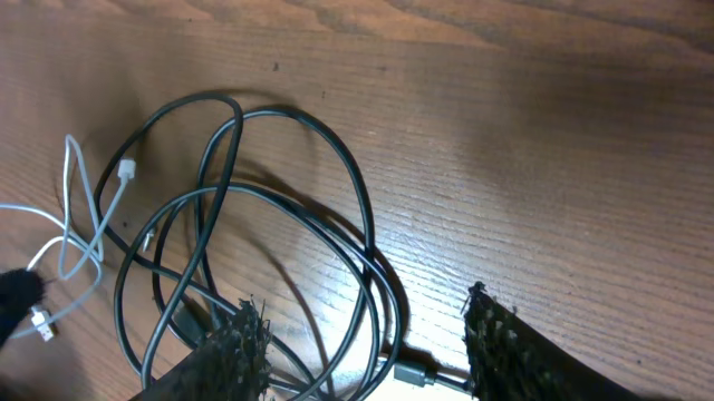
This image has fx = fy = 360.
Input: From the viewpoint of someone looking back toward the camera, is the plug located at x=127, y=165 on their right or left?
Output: Right
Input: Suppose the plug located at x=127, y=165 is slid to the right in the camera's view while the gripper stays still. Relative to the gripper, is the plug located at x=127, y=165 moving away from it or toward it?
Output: Toward it
